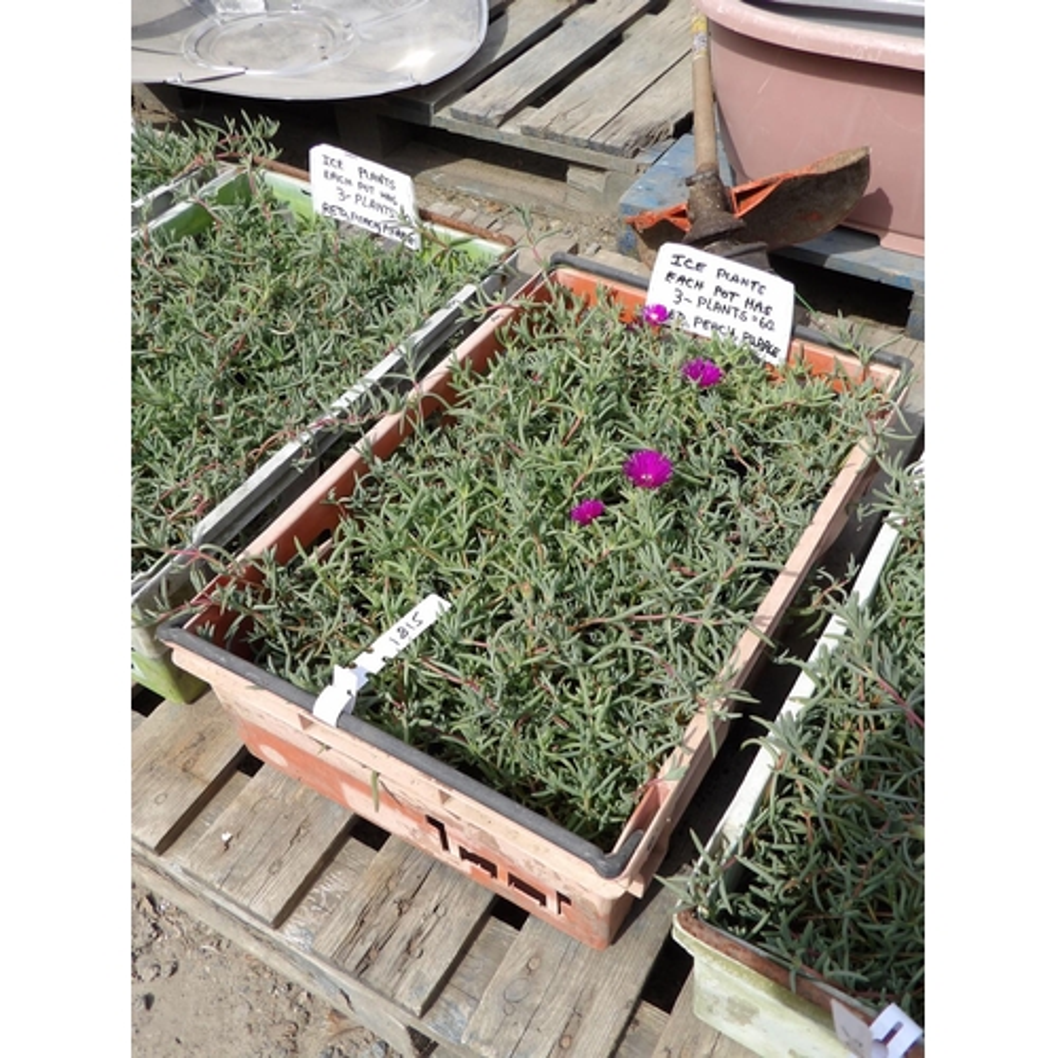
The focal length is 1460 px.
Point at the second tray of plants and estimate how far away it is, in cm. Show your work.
Location: (549, 585)
Endpoints: (320, 788), (834, 350)
Apparent span = sqrt((834 - 320)**2 + (788 - 350)**2) = 675 px
Real span ~ 53.0 cm
Depth = focal length * real span / apparent span = 1460 * 53.0 / 675 = 114.6 cm
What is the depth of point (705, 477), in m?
1.22
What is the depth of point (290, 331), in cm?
140.0
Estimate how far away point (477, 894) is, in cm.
113.8
